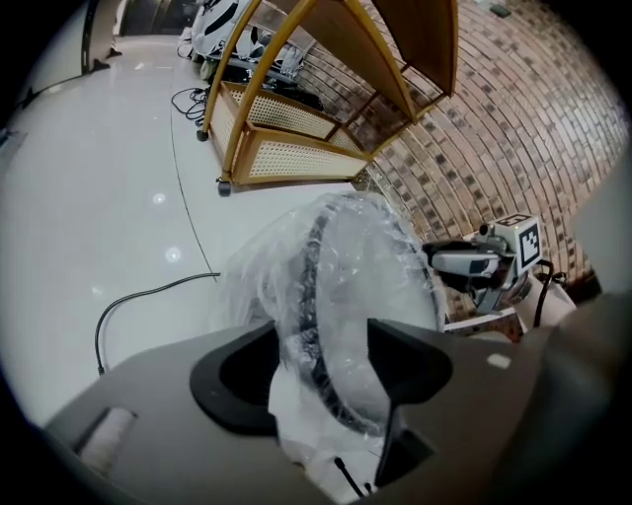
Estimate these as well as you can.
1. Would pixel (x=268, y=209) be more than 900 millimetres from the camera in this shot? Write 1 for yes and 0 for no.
0
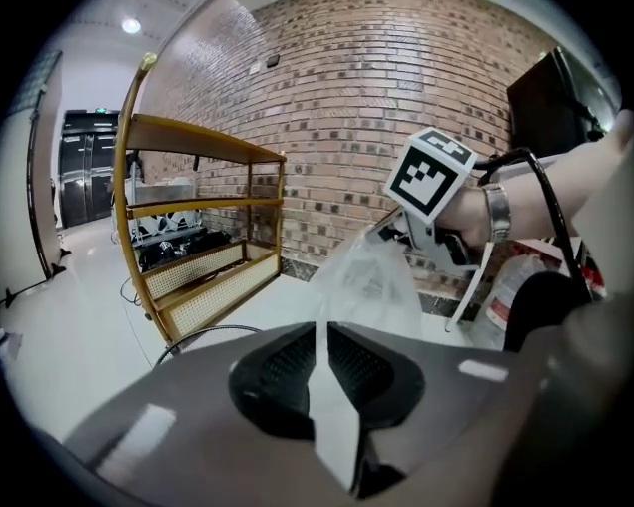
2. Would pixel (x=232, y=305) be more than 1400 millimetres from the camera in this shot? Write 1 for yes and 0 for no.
0
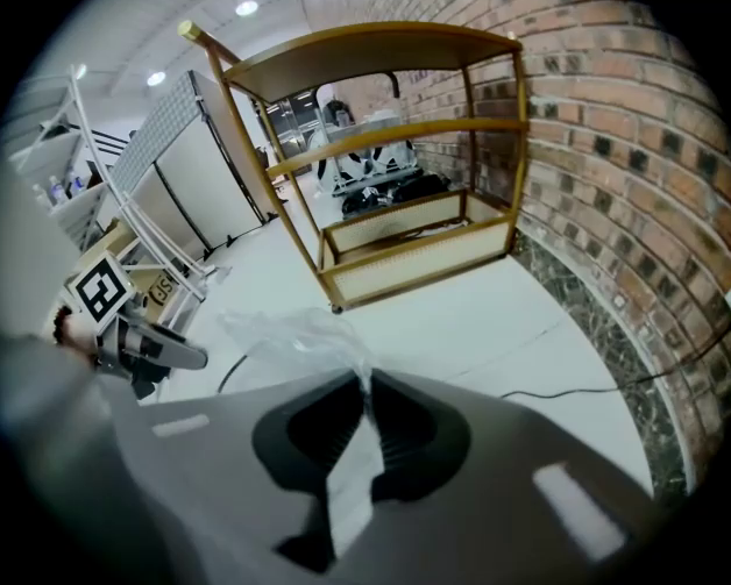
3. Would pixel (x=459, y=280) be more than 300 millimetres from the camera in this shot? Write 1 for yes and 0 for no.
1
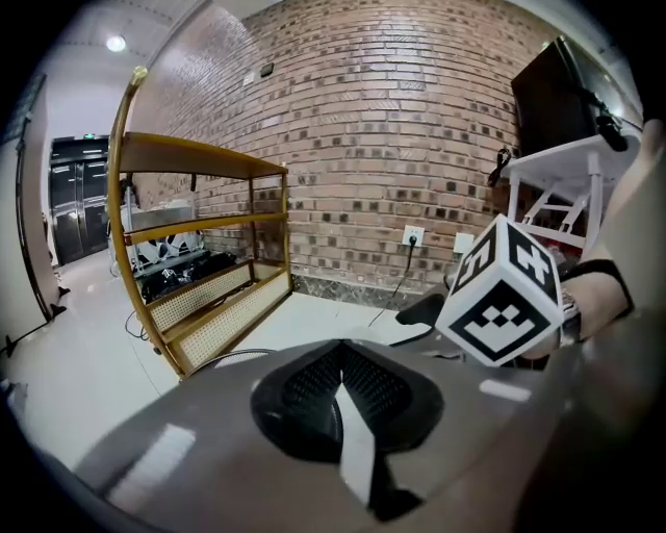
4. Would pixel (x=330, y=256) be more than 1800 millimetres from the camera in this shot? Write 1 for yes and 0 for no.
0
